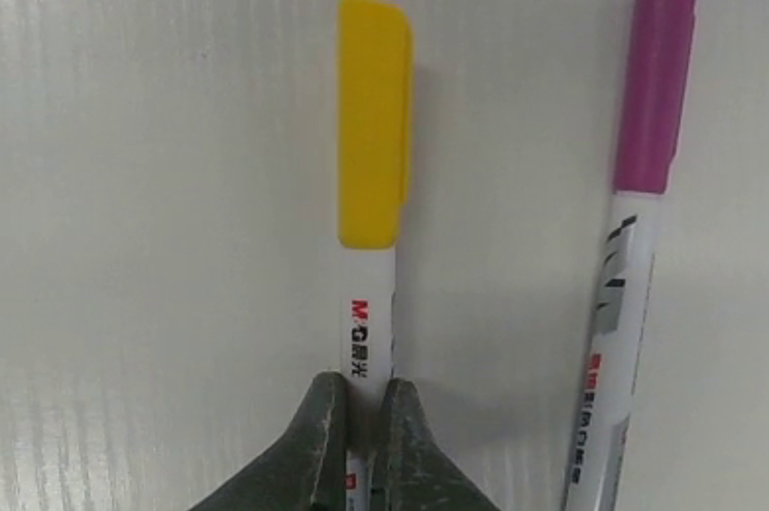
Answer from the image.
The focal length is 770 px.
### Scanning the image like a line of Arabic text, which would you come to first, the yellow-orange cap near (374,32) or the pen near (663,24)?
The pen.

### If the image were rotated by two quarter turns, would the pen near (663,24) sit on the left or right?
Left.

